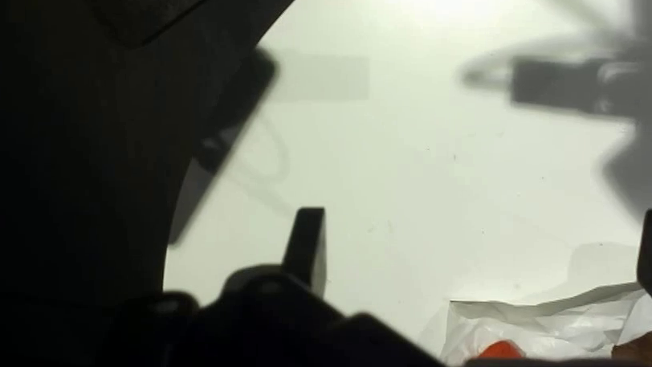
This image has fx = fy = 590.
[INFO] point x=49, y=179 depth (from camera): 23.6 inches.
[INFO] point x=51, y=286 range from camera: 26.0 inches.
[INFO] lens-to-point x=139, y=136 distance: 21.2 inches.
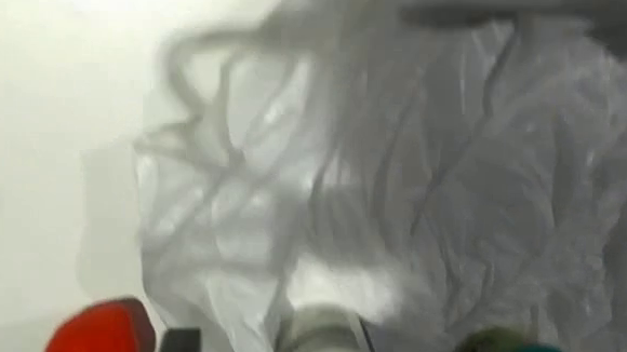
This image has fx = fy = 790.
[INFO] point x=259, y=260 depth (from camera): 13.2 inches.
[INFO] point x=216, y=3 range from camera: 13.9 inches.
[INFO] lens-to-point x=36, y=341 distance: 15.3 inches.
